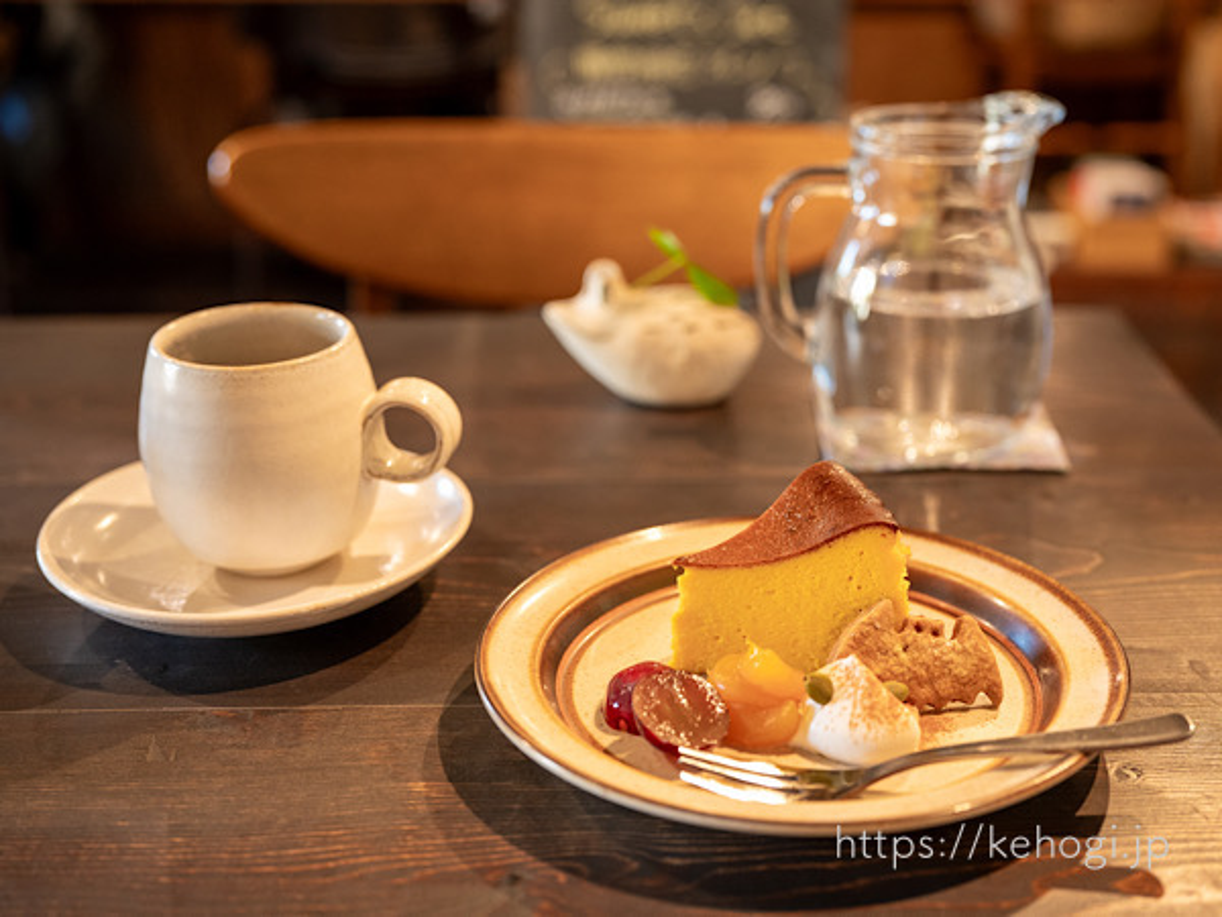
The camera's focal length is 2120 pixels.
- Tell me the actual length of the white saucer. Measure in mm. Roughly is fine. Digits only.
= 151
- Before I do anything, I need to know how wide the white ceramic mug is. Measure in mm. Roughly is fine. Digits only.
= 109
- length the dessert plate at x=634, y=624 please
Measure in mm. Roughly is fine. Digits only.
= 206
- Guess how far the dessert fork at x=931, y=754 is from the lens. Measure in mm. Roughly is fine. Digits only.
= 622
- Edge to edge, how wide is the glass pitcher? Measure in mm. Roughly is fine. Digits only.
= 151
- Estimate depth: the white saucer. Measure in mm. Roughly is fine. Digits only.
= 739
